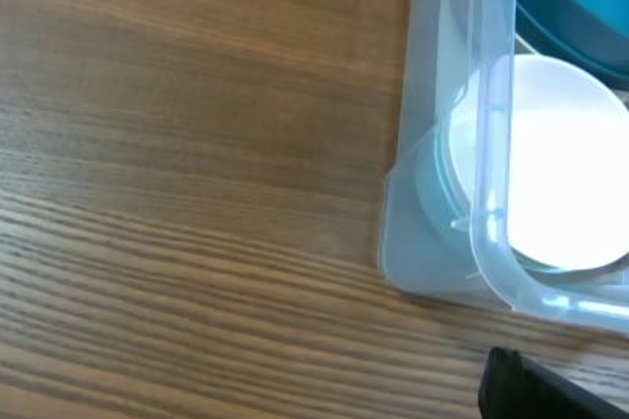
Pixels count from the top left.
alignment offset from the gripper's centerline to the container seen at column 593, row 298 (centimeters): 13 to the right, 4 down
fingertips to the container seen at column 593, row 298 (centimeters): 16
